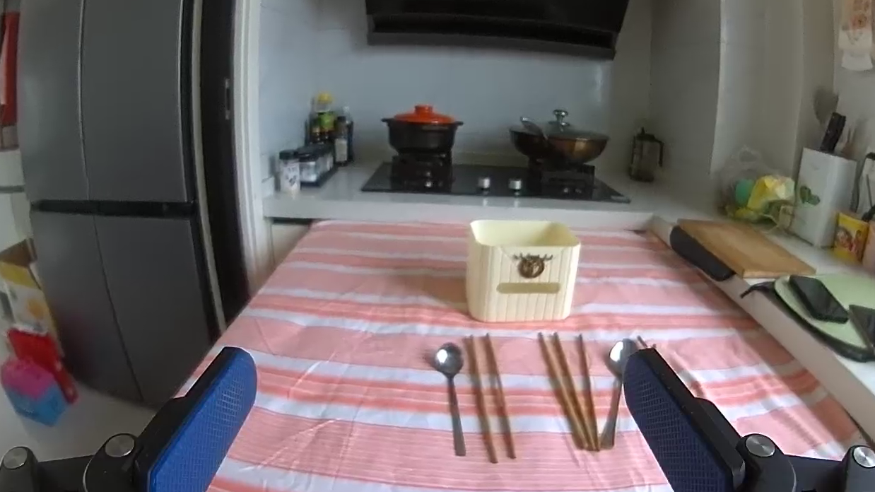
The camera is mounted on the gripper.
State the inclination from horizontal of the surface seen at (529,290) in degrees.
90 deg
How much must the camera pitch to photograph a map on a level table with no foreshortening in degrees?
69 deg
